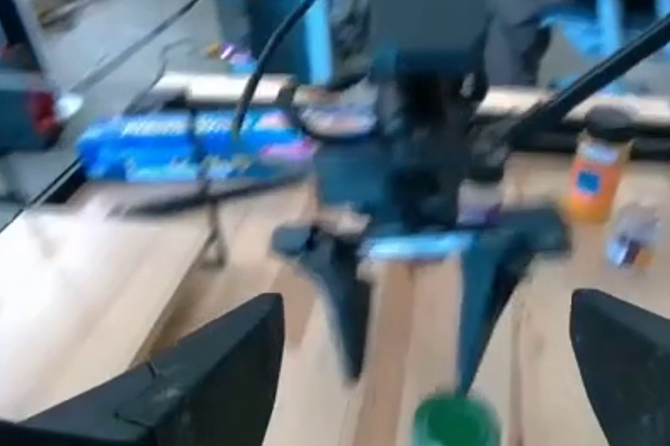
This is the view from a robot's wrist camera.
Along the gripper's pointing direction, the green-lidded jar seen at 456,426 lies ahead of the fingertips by 0.125 m.
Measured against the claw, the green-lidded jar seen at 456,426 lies right.
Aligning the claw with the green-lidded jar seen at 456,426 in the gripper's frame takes 0.032 m to the right and 0.134 m down.
